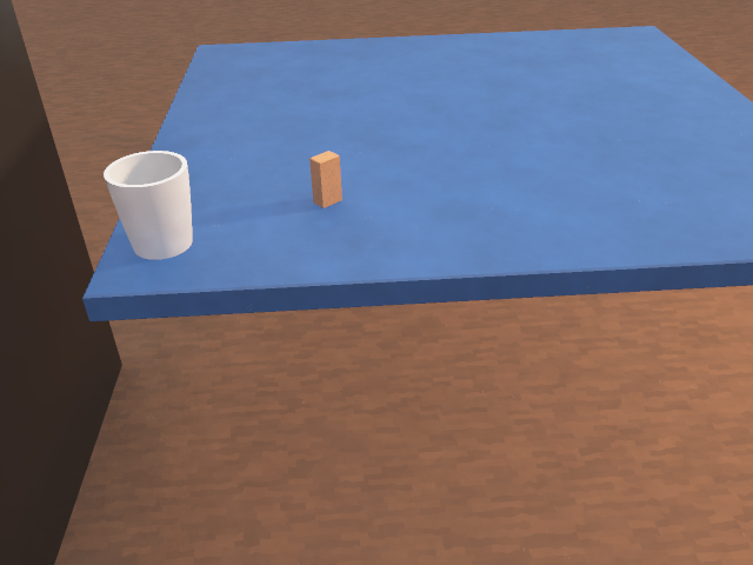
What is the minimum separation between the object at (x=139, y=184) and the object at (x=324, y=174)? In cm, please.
12.6
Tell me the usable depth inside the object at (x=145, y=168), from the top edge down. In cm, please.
8.0
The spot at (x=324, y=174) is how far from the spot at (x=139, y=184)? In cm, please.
18.1
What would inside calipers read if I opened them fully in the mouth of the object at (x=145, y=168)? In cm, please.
6.5
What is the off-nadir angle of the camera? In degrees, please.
55
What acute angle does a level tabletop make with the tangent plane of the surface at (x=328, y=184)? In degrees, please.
90
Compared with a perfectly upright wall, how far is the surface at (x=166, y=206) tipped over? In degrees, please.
6
